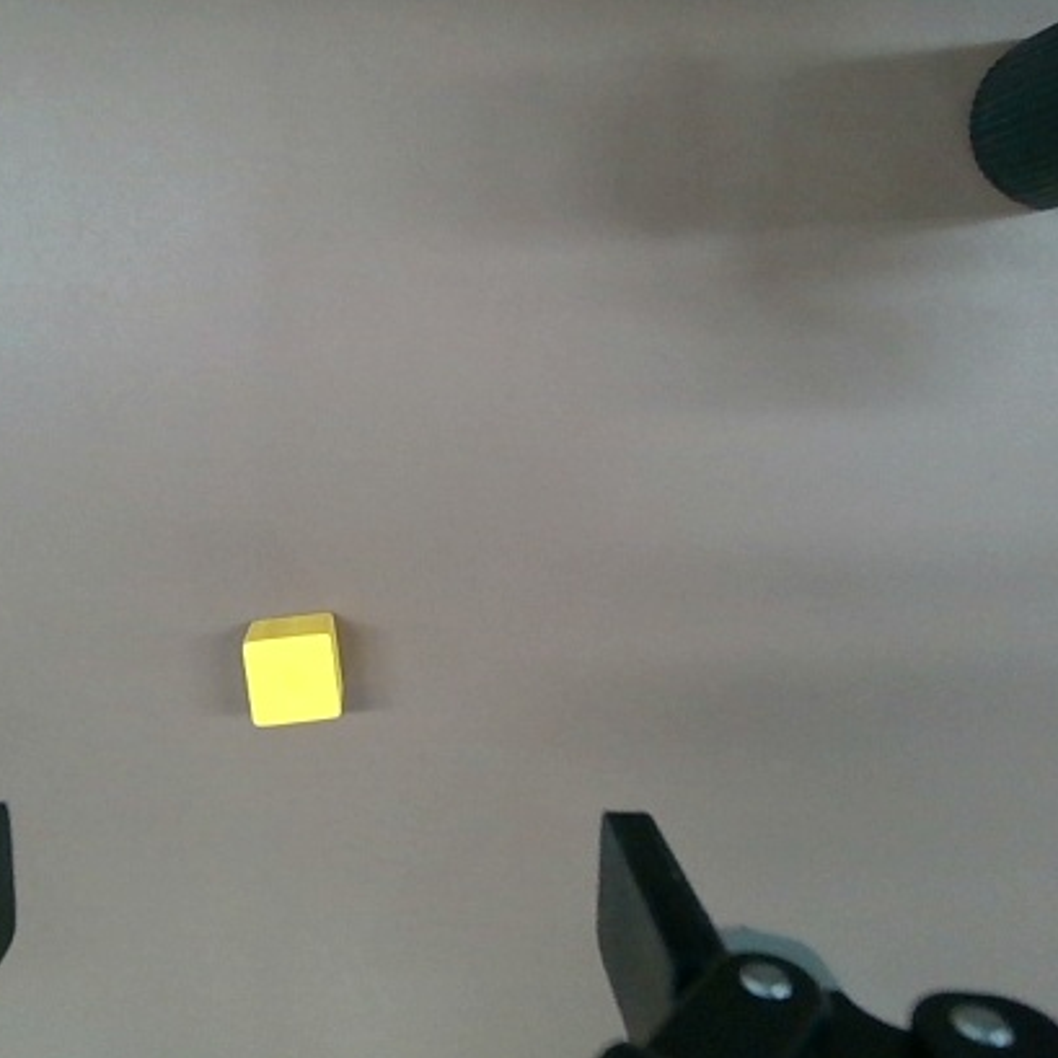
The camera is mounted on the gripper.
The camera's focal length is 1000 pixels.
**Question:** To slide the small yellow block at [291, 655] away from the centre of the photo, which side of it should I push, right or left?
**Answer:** Right.

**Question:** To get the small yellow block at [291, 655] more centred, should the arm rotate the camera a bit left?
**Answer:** Yes.

